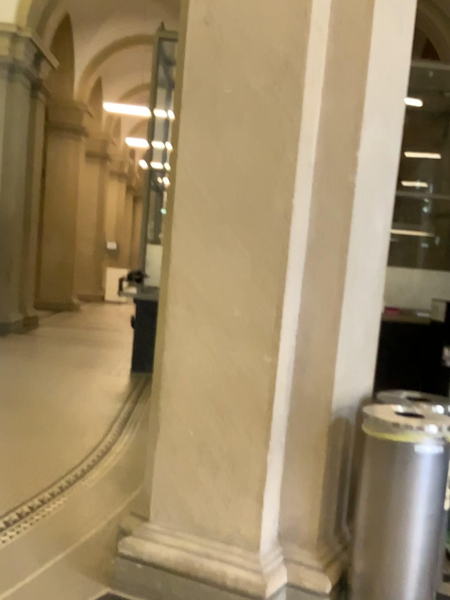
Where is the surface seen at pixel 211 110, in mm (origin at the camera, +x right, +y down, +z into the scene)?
(-50, -754, 2868)

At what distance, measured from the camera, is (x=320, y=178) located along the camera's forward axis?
2.84 m

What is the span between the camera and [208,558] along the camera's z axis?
2.82m

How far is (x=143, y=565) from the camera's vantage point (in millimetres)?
2905

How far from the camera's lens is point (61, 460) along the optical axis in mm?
4651

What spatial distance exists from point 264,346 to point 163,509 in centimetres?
87

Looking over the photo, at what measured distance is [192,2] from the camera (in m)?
2.93

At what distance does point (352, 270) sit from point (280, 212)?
0.45 meters

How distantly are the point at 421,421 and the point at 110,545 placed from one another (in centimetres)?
173

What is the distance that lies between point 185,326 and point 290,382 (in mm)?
488

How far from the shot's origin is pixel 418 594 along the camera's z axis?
2652 mm

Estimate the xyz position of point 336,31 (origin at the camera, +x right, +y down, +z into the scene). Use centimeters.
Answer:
(43, -103, 277)

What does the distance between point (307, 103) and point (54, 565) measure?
2.28 meters

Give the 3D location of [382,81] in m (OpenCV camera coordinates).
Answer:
(0.63, -0.88, 2.87)

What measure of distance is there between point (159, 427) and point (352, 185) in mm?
1289

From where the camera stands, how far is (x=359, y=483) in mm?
2750

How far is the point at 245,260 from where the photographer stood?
279cm

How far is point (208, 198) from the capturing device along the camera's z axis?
9.41 feet
